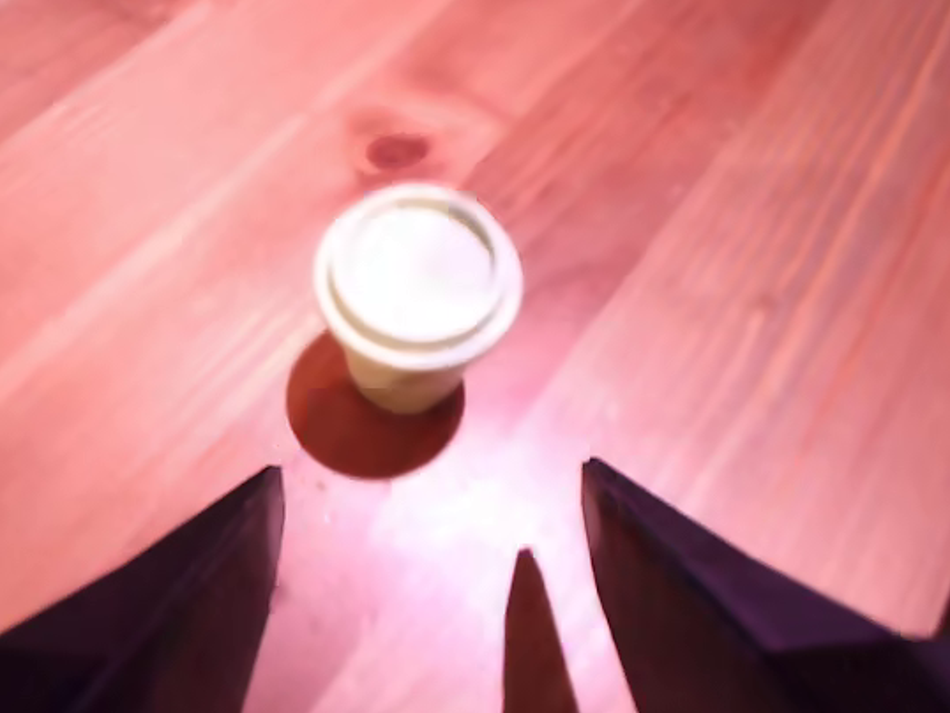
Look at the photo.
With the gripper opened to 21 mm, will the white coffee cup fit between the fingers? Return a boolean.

False

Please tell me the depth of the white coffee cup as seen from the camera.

139 mm.

